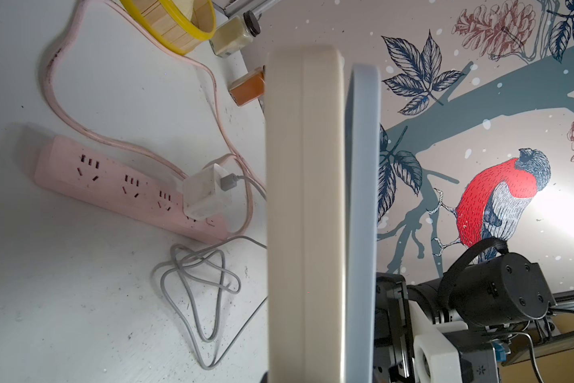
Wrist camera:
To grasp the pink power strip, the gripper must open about 5 cm.
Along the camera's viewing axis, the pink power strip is 28 cm out.
